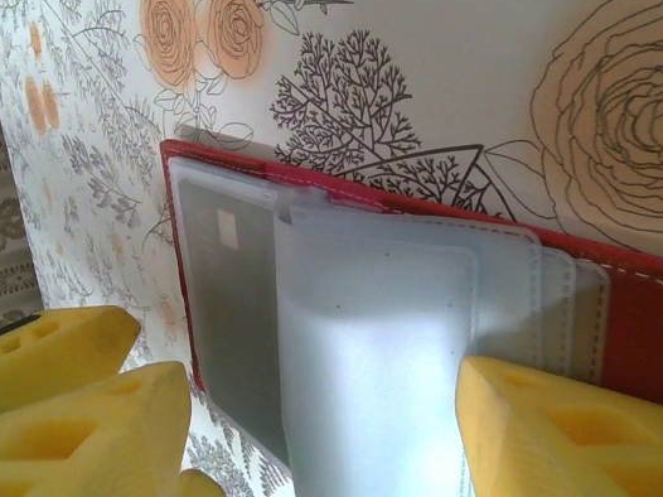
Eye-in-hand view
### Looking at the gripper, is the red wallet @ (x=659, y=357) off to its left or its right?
That's right.

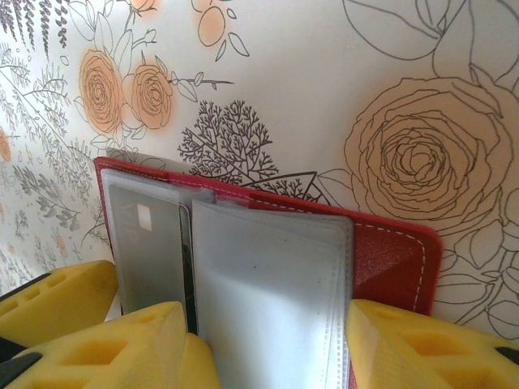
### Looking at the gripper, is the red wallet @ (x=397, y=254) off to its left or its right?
That's right.

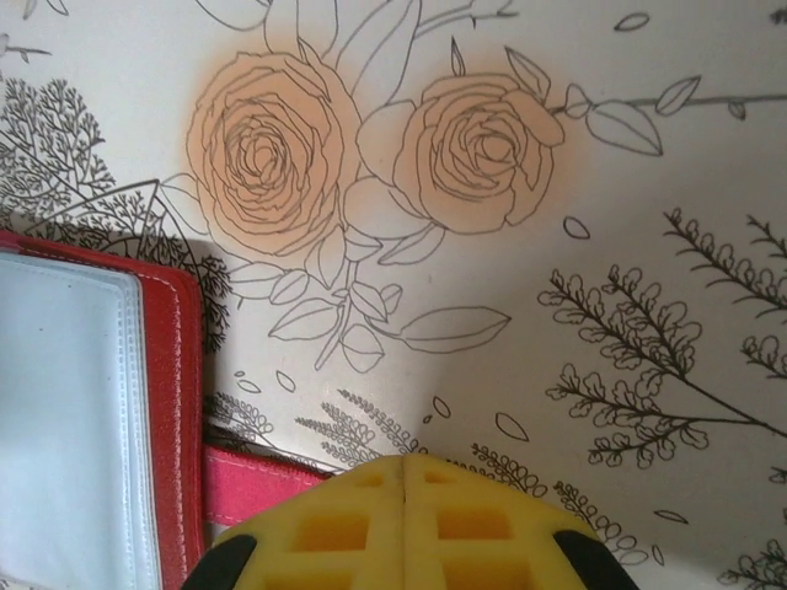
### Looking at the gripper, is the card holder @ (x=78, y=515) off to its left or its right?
That's left.

